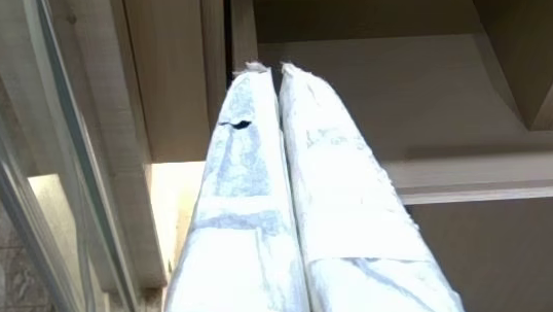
**which of the spot at (366,108) and the spot at (105,11) does the camera see from farther away**
The spot at (366,108)

**Give me the depth of the spot at (420,3).**
72.6 centimeters

**Which one is more distant from the lens: the spot at (439,111) or the spot at (220,41)?**
The spot at (439,111)

